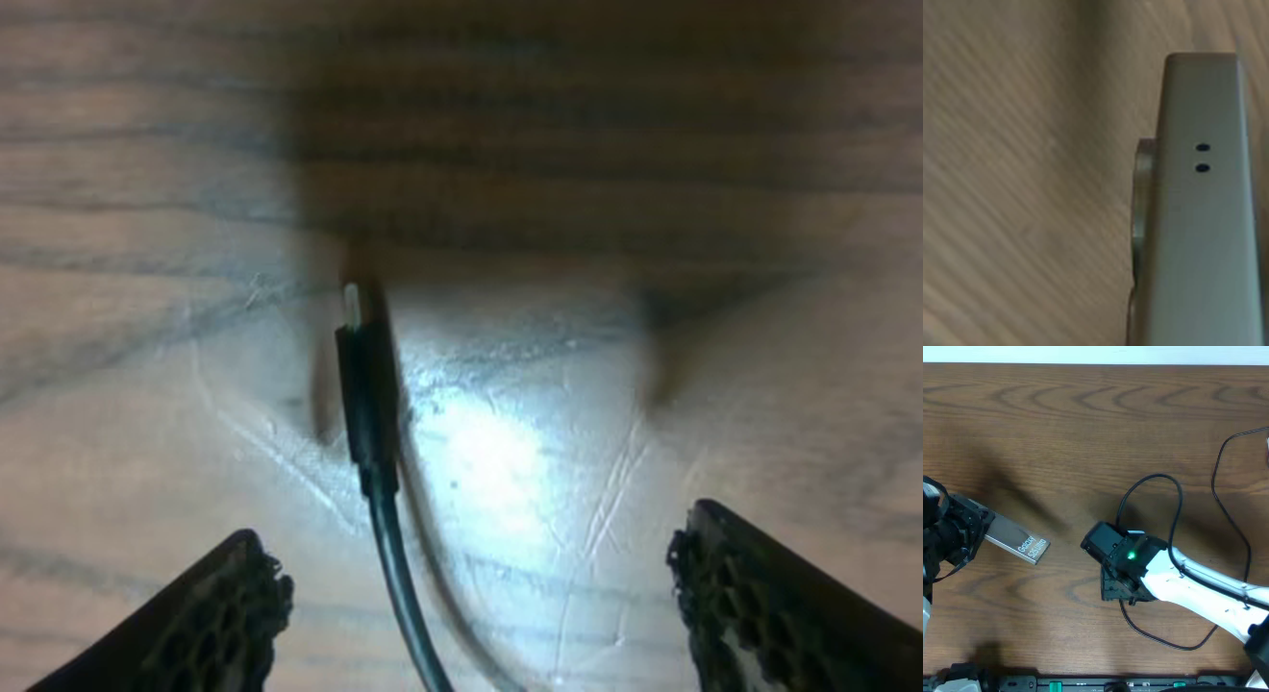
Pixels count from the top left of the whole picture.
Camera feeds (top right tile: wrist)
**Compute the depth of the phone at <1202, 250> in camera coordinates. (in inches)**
3.6in

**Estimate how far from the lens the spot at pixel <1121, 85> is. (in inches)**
12.1in

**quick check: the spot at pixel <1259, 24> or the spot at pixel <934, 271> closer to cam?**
the spot at pixel <934, 271>

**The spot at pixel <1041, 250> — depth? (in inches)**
12.4in

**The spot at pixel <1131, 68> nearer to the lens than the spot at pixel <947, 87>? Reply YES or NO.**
NO

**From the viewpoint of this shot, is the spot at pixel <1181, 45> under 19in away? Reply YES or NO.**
YES

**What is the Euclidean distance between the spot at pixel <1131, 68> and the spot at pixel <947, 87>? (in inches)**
3.3in

